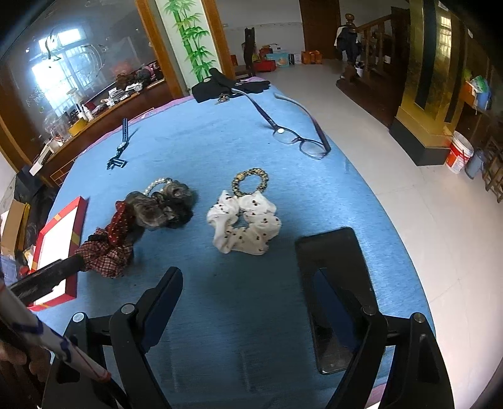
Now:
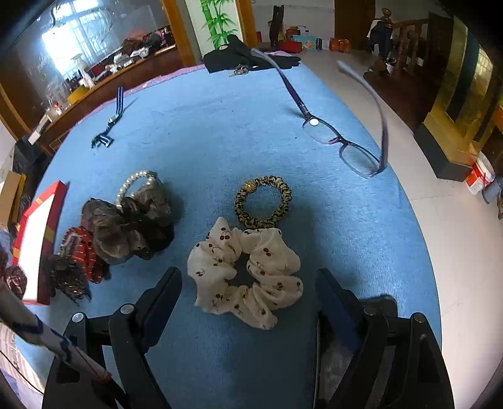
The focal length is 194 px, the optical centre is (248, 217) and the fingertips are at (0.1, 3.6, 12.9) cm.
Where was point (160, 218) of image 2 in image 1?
[185, 198]
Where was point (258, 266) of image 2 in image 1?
[250, 211]
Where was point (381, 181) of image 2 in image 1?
[332, 160]
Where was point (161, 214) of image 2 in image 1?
[185, 196]
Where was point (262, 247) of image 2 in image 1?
[252, 201]
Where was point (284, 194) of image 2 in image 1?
[262, 176]
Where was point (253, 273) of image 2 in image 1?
[248, 215]
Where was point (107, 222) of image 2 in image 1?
[148, 202]
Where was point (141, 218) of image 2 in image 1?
[172, 199]
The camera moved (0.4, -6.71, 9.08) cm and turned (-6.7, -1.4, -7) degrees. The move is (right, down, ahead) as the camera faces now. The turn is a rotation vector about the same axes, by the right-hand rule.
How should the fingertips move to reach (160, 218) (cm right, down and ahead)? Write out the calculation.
Match in image 1: (185, 198)
Lens distortion: small
With the camera's turn undone = (185, 198) rotated by (6.7, 1.4, 7) degrees = (193, 168)
Parallax in y = 168 - 218 = -50 px
Pixels from centre = 168 - 217 = -49 px
Depth = (focal length * move down - pixels from centre * move ahead) / parallax = (194 * (-6.71) - (-49) * 9.08) / (-50) = (-1301.74 - (-444.92)) / (-50) = -856.82 / (-50) = 17.1 cm
Right of the camera ~ -8.3 cm
Down from the camera ~ 0.1 cm
From the fingertips = (right, down, depth) - fingertips = (-8.3, 0.1, 17.1) - (0.1, 3.6, 12.9) = (-8.4, -3.5, 4.2) cm
Between the fingers? no
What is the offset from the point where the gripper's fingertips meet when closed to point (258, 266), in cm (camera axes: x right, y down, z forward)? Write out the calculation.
Match in image 1: (250, 211)
Lens distortion: small
With the camera's turn undone = (250, 211) rotated by (6.7, 1.4, 7) degrees = (257, 189)
Parallax in y = 189 - 266 = -77 px
Pixels from centre = 189 - 217 = -28 px
Depth = (focal length * move down - pixels from centre * move ahead) / parallax = (194 * (-6.71) - (-28) * 9.08) / (-77) = (-1301.74 - (-254.24)) / (-77) = -1047.5 / (-77) = 13.6 cm
Right of the camera = (x - centre x) * depth / focal length = (258 - 248) * 13.6 / 194 = 0.7 cm
Down from the camera = (y - centre y) * depth / focal length = (266 - 217) * 13.6 / 194 = 3.4 cm
From the fingertips = (right, down, depth) - fingertips = (0.7, 3.4, 13.6) - (0.1, 3.6, 12.9) = (0.6, -0.2, 0.7) cm
Between the fingers? maybe
